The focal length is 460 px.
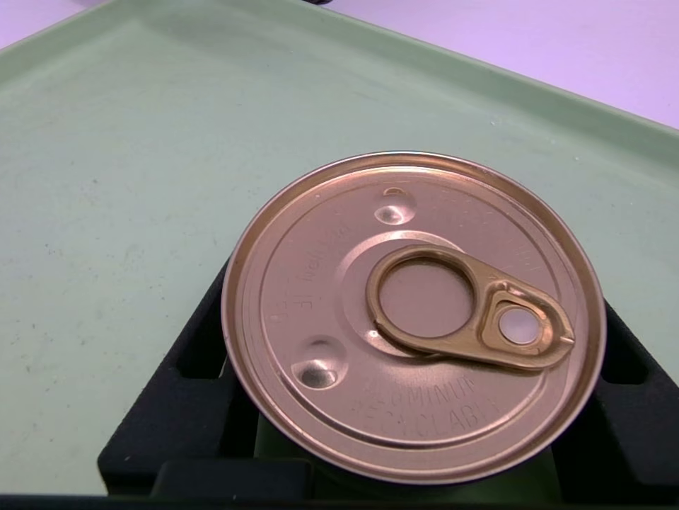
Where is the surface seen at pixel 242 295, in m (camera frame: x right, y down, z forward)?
(-0.018, 0.007, 0.084)

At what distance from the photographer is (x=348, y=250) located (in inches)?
3.48

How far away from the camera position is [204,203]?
0.484 ft

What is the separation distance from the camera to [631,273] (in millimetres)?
121

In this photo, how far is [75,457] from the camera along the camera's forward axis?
0.340 feet

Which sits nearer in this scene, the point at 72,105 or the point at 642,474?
the point at 642,474

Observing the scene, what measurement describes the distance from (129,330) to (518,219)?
0.100m

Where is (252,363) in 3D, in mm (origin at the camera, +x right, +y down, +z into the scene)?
(-15, 18, 78)

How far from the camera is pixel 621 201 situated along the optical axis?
13.6 centimetres

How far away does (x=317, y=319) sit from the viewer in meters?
0.081

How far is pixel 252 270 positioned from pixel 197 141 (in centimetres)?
9.7

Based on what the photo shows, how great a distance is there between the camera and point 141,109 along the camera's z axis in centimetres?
17.9

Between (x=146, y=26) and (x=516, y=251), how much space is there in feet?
0.677

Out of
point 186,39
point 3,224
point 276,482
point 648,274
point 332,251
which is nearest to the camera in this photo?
point 276,482

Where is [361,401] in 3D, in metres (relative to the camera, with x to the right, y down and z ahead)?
(0.004, 0.024, 0.074)

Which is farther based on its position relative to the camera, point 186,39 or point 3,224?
point 186,39

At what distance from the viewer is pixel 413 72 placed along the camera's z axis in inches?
7.12

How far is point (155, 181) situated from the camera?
0.508 ft

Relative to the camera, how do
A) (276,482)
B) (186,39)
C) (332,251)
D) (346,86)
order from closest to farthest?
1. (276,482)
2. (332,251)
3. (346,86)
4. (186,39)

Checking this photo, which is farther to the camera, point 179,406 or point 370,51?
point 370,51

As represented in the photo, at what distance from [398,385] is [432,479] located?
1.5 centimetres

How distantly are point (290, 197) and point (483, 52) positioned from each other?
0.142 metres

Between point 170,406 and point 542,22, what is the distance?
8.75 inches
